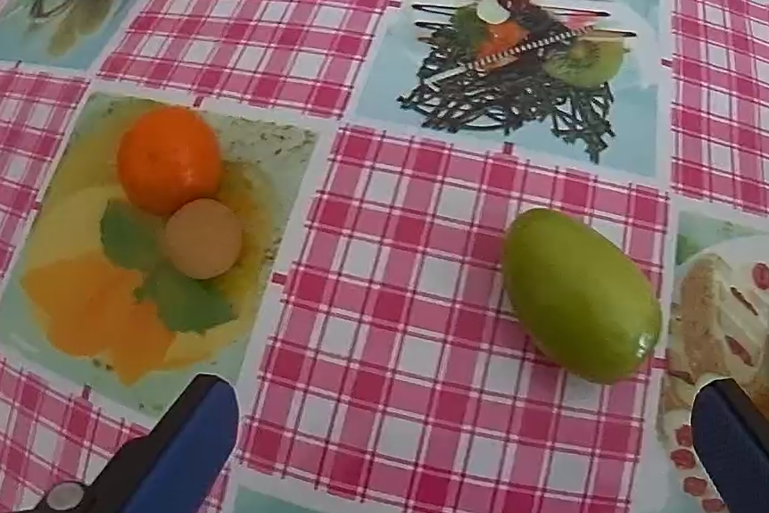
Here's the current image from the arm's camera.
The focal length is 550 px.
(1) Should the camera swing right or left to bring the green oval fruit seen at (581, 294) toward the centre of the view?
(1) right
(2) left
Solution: 1
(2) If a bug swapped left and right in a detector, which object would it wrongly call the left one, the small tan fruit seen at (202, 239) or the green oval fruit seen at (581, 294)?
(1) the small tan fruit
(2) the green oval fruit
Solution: 2
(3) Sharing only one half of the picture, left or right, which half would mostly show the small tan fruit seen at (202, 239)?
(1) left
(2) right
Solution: 1
